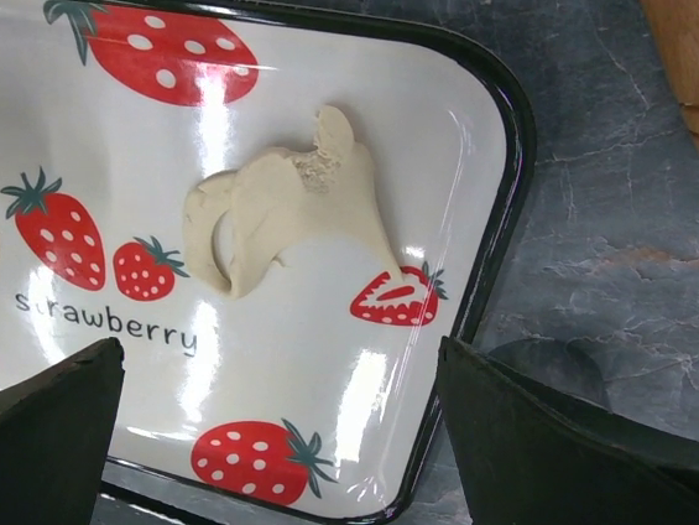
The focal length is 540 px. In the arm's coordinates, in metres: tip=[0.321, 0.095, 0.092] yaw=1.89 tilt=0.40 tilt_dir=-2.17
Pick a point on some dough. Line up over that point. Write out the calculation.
Dough: pixel (298, 197)
Going straight down, the gripper lands at: (330, 226)
Error right in the picture ≈ -0.013 m
Error up in the picture ≈ 0.013 m
Picture right, in the arm's axes = (cos(yaw), sin(yaw)) = (cos(1.89), sin(1.89)) = (-0.314, 0.949)
Picture up, in the arm's axes = (-sin(yaw), cos(yaw)) = (-0.949, -0.314)
Move = error right × picture right + error up × picture up = -0.013 × (-0.314, 0.949) + 0.013 × (-0.949, -0.314) = (-0.008, -0.016) m
New position = tip + move = (0.321, 0.095) + (-0.008, -0.016) = (0.313, 0.079) m
Distance to move = √((-0.008)² + (-0.016)²) = 0.018 m
Already lined up (within 0.02 m)? 0.018 < 0.02, so yes
